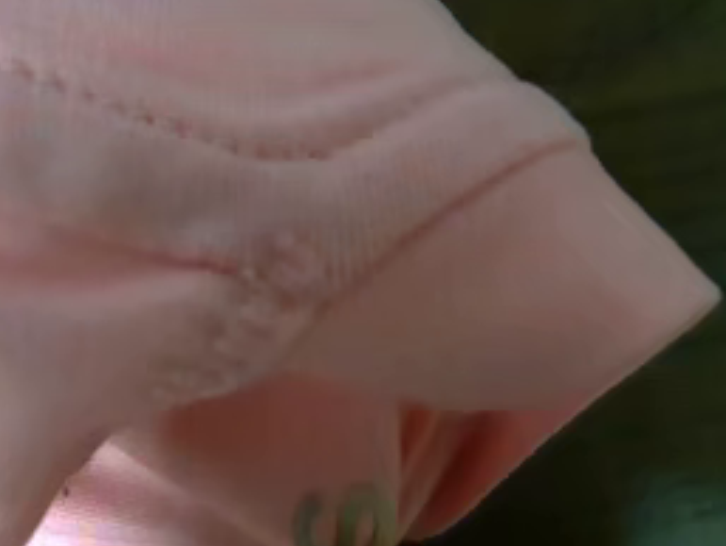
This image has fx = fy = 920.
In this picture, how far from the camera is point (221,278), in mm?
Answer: 90 millimeters.
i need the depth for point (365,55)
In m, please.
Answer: 0.086 meters.
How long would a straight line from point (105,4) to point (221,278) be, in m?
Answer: 0.028 meters.
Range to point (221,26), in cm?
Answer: 8.7 centimeters.
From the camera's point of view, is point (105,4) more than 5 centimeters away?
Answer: Yes.
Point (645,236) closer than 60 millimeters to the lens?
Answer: No.
